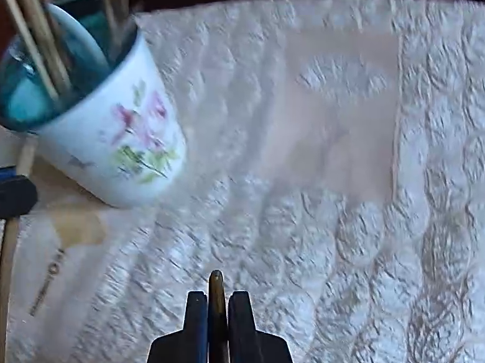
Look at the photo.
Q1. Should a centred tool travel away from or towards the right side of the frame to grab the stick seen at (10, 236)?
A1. Away from

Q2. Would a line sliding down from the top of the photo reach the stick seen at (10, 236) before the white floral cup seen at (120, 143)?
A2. No

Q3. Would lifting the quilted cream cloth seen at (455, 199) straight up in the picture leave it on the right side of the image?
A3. Yes

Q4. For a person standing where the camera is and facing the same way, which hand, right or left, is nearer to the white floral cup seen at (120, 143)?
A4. Left

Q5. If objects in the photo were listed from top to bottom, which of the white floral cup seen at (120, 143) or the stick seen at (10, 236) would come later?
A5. The stick

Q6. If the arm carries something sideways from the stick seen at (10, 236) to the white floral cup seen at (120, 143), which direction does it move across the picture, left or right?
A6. Right

